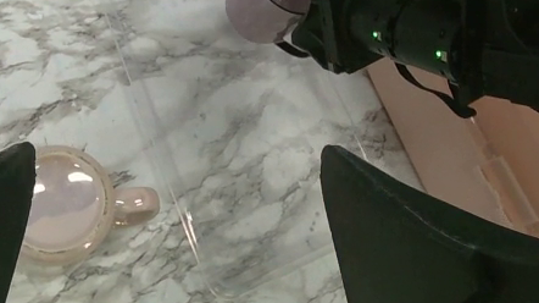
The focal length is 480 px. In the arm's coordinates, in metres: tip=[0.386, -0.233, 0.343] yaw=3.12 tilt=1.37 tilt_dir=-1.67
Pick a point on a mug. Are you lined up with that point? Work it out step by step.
Mug: pixel (77, 205)
Where the gripper would land if it went straight down: (85, 259)
Gap right in the picture ≈ -0.011 m
Gap up in the picture ≈ 0.035 m
Picture right, in the arm's axes = (cos(yaw), sin(yaw)) = (cos(3.12), sin(3.12)) = (-1.000, 0.022)
Picture up, in the arm's axes = (-sin(yaw), cos(yaw)) = (-0.022, -1.000)
Move = gap right · picture right + gap up · picture up = -0.011 · (-1.000, 0.022) + 0.035 · (-0.022, -1.000) = (0.010, -0.035) m
New position = tip + move = (0.386, -0.233) + (0.010, -0.035) = (0.396, -0.268) m
Length of the move = √(0.010² + (-0.035)²) = 0.036 m
Lined up (within 0.02 m)? 0.036 ≥ 0.02, so no
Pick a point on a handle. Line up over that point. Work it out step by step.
Handle: pixel (137, 204)
Where the gripper would land if it went straight down: (85, 259)
Gap right in the picture ≈ 0.036 m
Gap up in the picture ≈ 0.044 m
Picture right, in the arm's axes = (cos(yaw), sin(yaw)) = (cos(3.12), sin(3.12)) = (-1.000, 0.022)
Picture up, in the arm's axes = (-sin(yaw), cos(yaw)) = (-0.022, -1.000)
Move = gap right · picture right + gap up · picture up = 0.036 · (-1.000, 0.022) + 0.044 · (-0.022, -1.000) = (-0.037, -0.043) m
New position = tip + move = (0.386, -0.233) + (-0.037, -0.043) = (0.349, -0.276) m
Length of the move = √((-0.037)² + (-0.043)²) = 0.057 m
Already lined up (within 0.02 m)? 0.057 ≥ 0.02, so no
